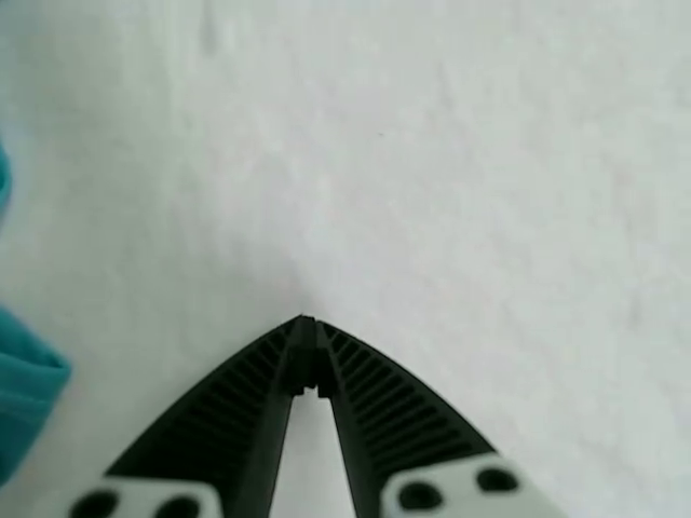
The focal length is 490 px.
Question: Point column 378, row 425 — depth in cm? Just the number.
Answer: 9.2

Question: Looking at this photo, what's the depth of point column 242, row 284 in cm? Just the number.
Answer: 14.2

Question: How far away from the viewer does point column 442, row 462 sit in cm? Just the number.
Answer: 8.2

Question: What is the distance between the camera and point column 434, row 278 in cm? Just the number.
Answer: 13.9

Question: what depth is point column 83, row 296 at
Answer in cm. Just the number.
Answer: 14.6

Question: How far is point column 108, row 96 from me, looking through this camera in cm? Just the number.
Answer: 13.9

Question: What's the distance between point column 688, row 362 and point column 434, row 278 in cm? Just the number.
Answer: 7.3

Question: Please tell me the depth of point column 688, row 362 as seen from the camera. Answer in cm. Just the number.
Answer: 13.5

